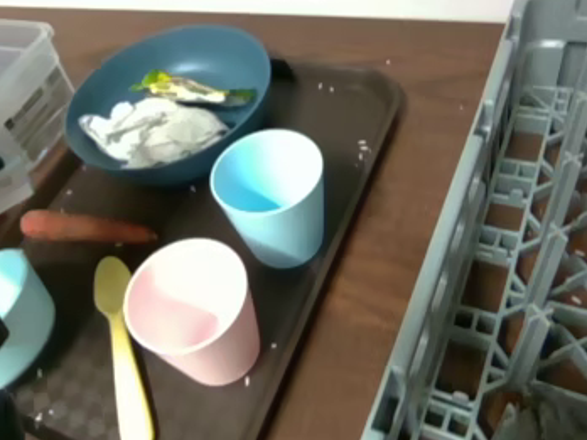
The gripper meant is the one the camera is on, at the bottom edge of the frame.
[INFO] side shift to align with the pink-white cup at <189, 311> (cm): left: 4.7
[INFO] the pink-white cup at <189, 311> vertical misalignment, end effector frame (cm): down: 12.8
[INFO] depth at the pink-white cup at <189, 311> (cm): 36.8
